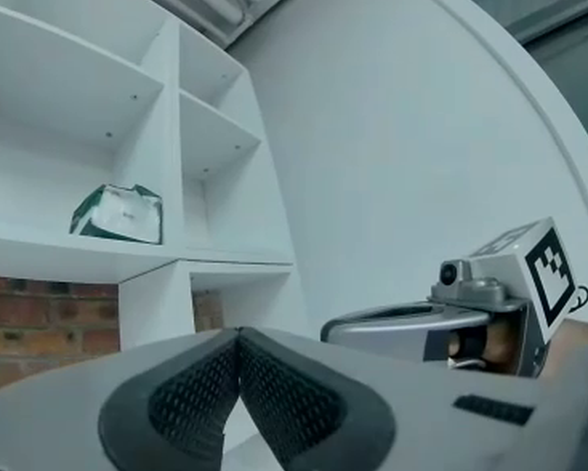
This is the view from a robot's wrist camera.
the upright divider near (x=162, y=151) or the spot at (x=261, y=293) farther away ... The spot at (x=261, y=293).
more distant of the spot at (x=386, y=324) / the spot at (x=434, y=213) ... The spot at (x=434, y=213).
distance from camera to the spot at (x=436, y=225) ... 0.686m.
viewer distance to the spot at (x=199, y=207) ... 0.652m.
